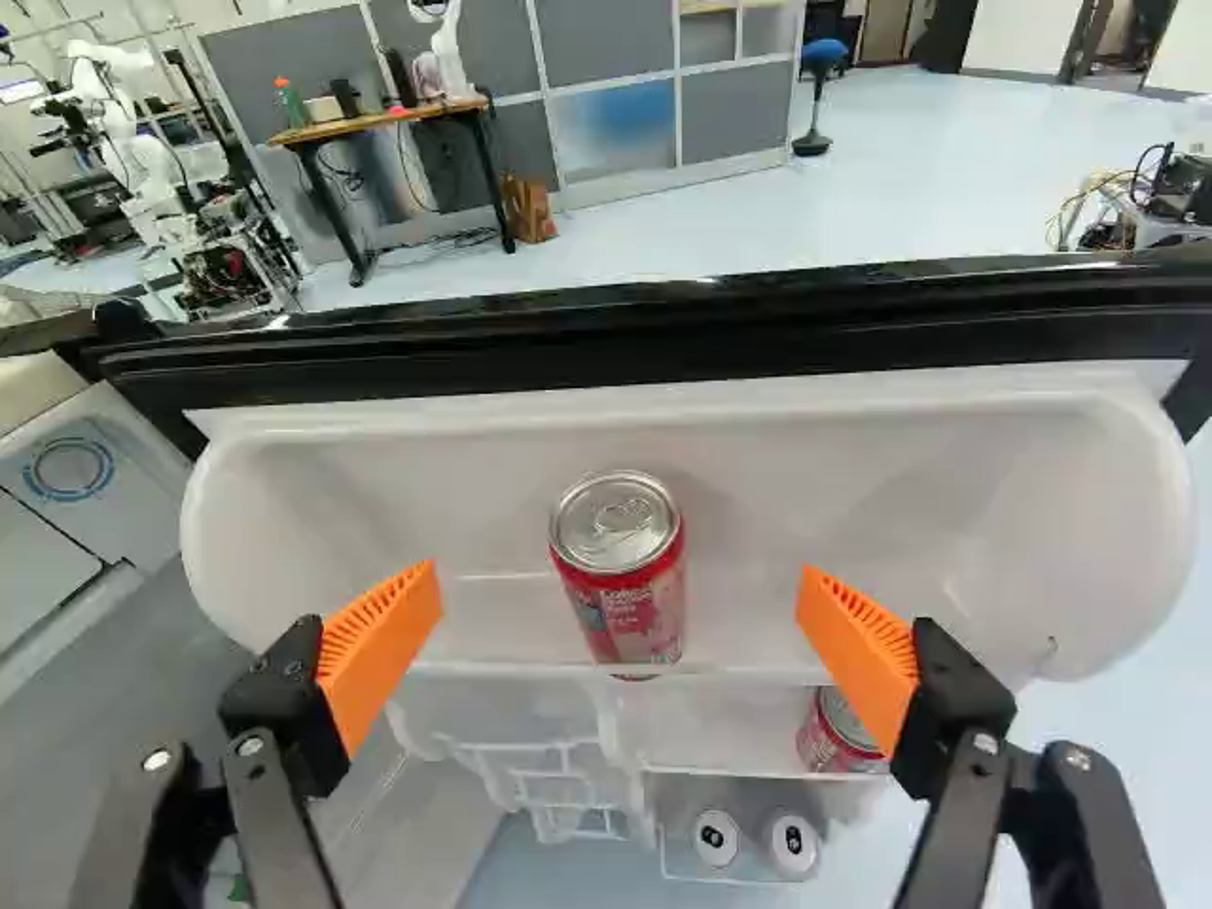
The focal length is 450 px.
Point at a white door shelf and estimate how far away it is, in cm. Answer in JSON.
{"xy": [379, 481], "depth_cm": 23.6}
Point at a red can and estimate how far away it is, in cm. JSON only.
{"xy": [623, 578], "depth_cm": 16.9}
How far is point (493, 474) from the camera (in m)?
0.223
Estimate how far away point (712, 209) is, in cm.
275.0
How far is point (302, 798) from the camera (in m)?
0.091
